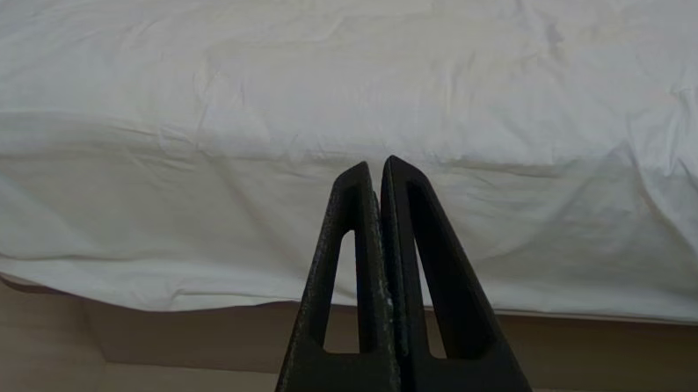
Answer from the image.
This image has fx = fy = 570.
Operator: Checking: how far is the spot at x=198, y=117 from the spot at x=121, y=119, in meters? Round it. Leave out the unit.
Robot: 0.09
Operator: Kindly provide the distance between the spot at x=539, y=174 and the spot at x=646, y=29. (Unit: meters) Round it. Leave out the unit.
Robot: 0.39
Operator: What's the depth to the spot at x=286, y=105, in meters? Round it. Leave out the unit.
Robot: 0.66
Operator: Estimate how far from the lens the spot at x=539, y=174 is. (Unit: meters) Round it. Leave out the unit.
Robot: 0.66
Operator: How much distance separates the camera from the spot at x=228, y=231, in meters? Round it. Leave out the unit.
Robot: 0.71
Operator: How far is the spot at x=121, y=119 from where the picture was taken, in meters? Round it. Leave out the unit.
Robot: 0.64
